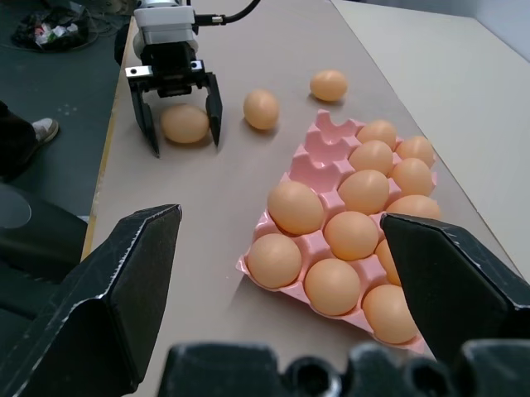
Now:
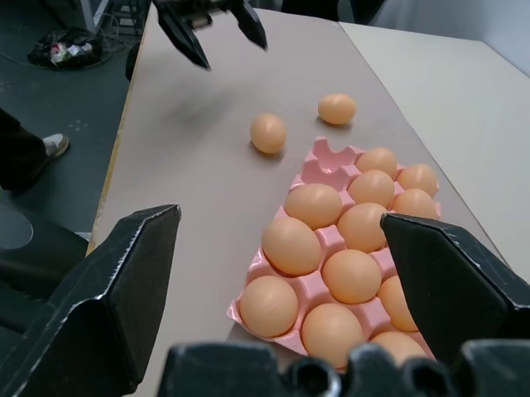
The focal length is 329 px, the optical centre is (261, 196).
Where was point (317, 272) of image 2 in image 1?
[319, 231]
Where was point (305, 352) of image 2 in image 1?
[308, 300]
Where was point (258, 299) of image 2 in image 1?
[265, 255]
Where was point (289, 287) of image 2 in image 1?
[293, 244]
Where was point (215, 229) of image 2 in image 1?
[220, 196]
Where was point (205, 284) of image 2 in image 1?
[213, 246]
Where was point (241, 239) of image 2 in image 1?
[244, 206]
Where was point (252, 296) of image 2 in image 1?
[259, 252]
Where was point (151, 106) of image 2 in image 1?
hidden
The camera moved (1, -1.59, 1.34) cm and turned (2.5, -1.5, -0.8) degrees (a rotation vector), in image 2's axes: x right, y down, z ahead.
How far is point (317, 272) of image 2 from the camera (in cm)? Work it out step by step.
Same point in image 1: (319, 231)
Lens distortion: small
Corrected for the turn = (319, 231) rotated by (-2.5, 1.5, 0.8) degrees = (328, 247)
Parallax in y = 247 - 272 = -25 px
Pixels from centre = 247 - 196 = 51 px
Depth = (focal length * move down - pixels from centre * move ahead) / parallax = (329 * (-1.59) - 51 * 1.34) / (-25) = (-523.11 - 68.34) / (-25) = -591.45 / (-25) = 23.7 cm
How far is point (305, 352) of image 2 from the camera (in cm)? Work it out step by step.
Same point in image 1: (308, 300)
Lens distortion: small
Corrected for the turn = (308, 300) rotated by (-2.5, 1.5, 0.8) degrees = (316, 317)
Parallax in y = 317 - 352 = -35 px
Pixels from centre = 317 - 196 = 121 px
Depth = (focal length * move down - pixels from centre * move ahead) / parallax = (329 * (-1.59) - 121 * 1.34) / (-35) = (-523.11 - 162.14) / (-35) = -685.25 / (-35) = 19.6 cm
